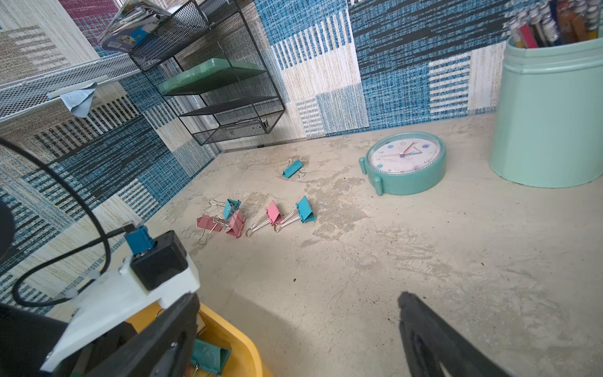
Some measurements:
Prompt: camera to point (403, 174) distance pls
A. 685mm
B. 333mm
Response: B. 333mm

Prompt: I'm wondering how far point (46, 298) is from point (306, 344).
A. 198mm
B. 377mm
C. 1365mm
D. 717mm
Response: D. 717mm

Prompt: How far is point (46, 298) from where the picture was taken?
A. 284mm
B. 535mm
C. 151mm
Response: B. 535mm

